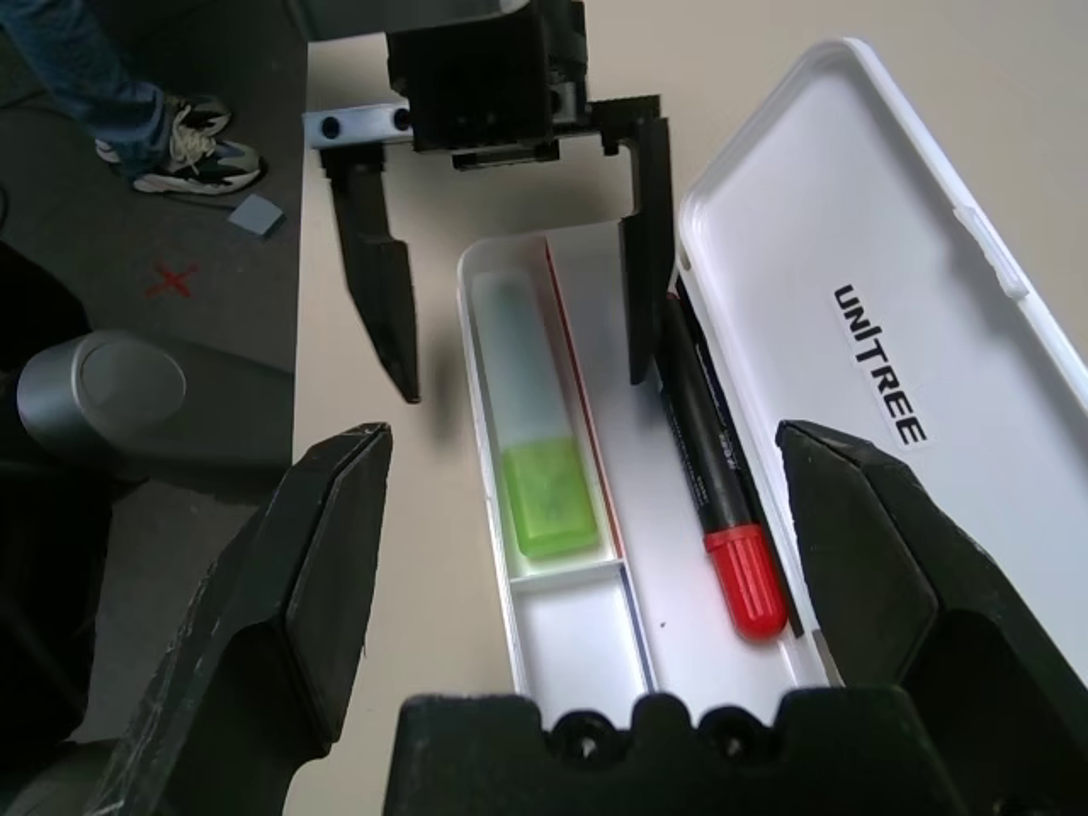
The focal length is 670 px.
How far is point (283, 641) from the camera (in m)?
0.078
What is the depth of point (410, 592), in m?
0.216
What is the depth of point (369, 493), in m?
0.113
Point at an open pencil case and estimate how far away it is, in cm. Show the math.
Position in the image: (895, 255)
Opposite edges: (477, 427), (1069, 344)
Size in pixels = sqrt((1069 - 477)^2 + (427 - 344)^2) = 598 px
Actual size: about 16.9 cm
Depth = focal length * actual size / size in pixels = 670 * 16.9 / 598 = 18.9 cm
